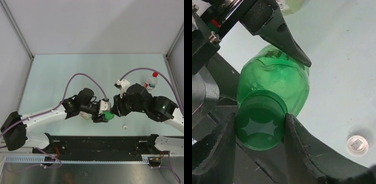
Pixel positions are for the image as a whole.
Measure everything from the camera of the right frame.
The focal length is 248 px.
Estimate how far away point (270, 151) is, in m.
0.411
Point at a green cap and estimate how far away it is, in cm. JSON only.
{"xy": [261, 121], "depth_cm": 13.5}
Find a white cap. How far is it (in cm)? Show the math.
Position in the image: (357, 143)
Endpoints: (349, 137), (365, 153)
Size in the image = √((365 - 349)² + (153 - 137)²) = 23 px
Physical size ≈ 3.2 cm
Distance from the camera = focal length × physical size / size in the image = 248 × 3.2 / 23 = 34.5 cm
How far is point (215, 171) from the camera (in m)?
0.065
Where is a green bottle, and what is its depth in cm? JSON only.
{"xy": [275, 78], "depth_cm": 18.8}
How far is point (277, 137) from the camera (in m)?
0.137
